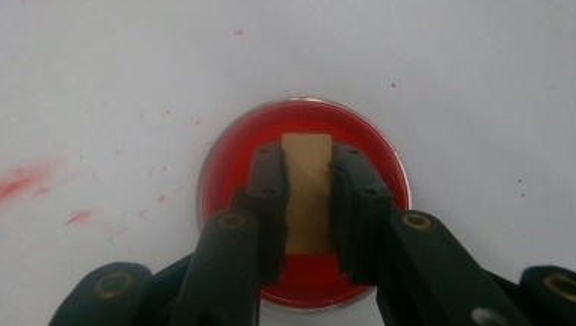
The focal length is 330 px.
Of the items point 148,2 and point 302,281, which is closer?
point 302,281

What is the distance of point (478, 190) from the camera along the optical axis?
144 millimetres

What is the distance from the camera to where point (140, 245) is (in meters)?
0.128

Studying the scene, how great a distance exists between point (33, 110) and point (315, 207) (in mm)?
129

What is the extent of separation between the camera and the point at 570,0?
0.547 ft

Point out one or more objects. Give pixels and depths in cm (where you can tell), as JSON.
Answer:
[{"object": "tan block", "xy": [306, 192], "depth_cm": 9.8}, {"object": "red dish", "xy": [305, 127]}]

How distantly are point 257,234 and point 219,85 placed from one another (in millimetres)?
93

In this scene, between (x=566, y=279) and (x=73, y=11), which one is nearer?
(x=566, y=279)

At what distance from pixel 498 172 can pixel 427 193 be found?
34 mm

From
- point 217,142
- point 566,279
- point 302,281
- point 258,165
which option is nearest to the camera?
point 566,279

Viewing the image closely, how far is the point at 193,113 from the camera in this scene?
141mm

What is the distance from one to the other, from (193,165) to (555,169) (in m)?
0.159

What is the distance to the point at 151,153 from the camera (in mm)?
136

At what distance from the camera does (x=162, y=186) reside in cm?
13.4

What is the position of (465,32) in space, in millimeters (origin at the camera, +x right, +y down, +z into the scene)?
(85, -63, 159)

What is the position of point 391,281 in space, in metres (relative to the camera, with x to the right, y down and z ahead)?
(0.023, 0.026, 0.073)

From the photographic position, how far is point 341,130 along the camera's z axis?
0.132m

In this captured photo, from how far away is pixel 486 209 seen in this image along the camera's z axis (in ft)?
0.466
